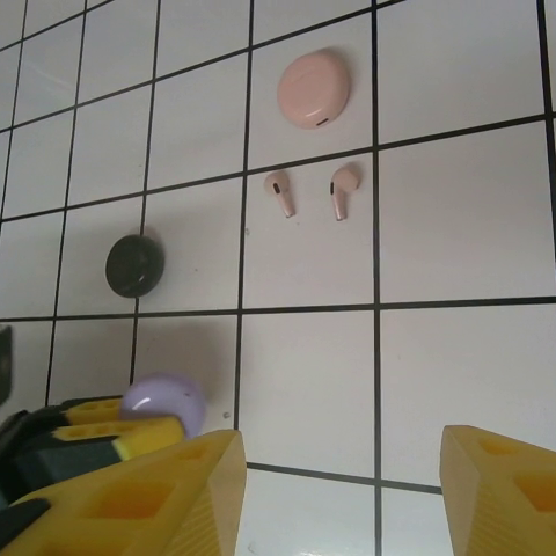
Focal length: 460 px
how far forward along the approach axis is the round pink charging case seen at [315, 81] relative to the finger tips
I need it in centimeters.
25 centimeters forward.

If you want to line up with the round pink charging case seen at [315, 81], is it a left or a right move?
Easy: left.

